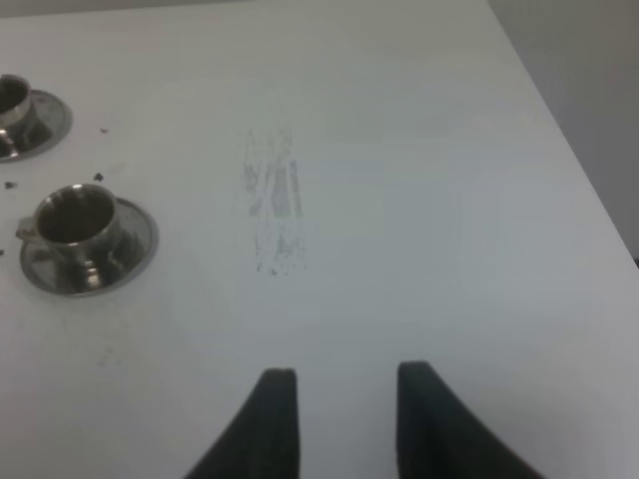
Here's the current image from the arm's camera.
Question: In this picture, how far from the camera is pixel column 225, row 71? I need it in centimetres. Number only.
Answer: 61.5

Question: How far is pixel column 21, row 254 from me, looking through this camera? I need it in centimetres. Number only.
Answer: 45.0

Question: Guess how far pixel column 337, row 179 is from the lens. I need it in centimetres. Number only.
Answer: 51.8

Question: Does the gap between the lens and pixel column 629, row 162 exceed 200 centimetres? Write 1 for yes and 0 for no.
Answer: 0

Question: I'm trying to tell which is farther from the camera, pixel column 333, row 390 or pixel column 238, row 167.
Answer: pixel column 238, row 167

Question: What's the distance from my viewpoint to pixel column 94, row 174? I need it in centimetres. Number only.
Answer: 51.8

